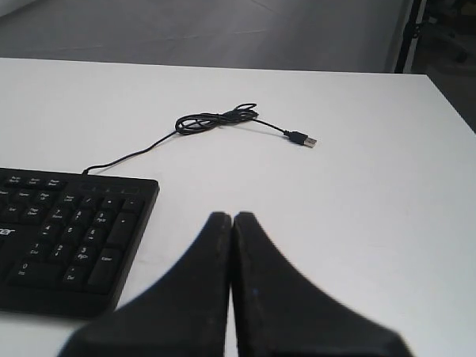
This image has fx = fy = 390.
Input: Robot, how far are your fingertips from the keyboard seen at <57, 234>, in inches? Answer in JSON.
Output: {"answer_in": 10.0}
